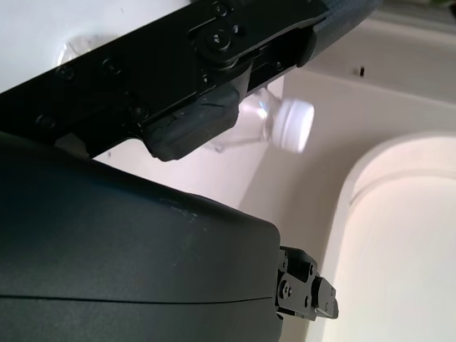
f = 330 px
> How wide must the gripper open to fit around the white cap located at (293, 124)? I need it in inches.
Around 0.9 in.
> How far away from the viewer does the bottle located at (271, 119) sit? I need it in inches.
Around 7.6 in.
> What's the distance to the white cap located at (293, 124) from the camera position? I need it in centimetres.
Around 19.0 cm.
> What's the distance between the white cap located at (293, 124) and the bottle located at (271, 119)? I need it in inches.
Around 0.5 in.
